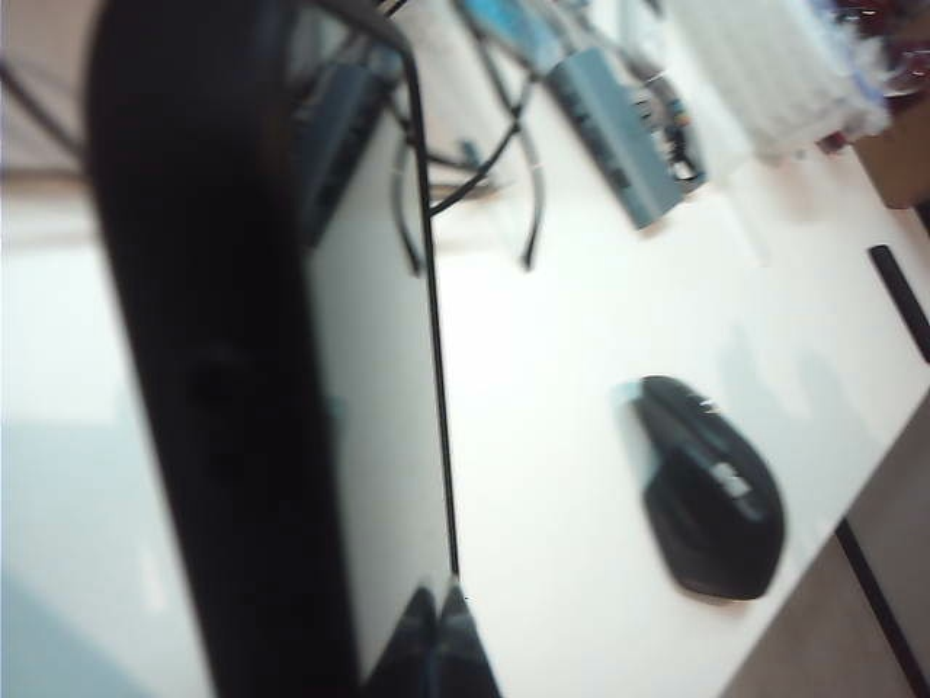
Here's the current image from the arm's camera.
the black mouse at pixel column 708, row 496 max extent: 10.0 cm
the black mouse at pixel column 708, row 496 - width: 6.4 cm
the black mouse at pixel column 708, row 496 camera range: 31.8 cm
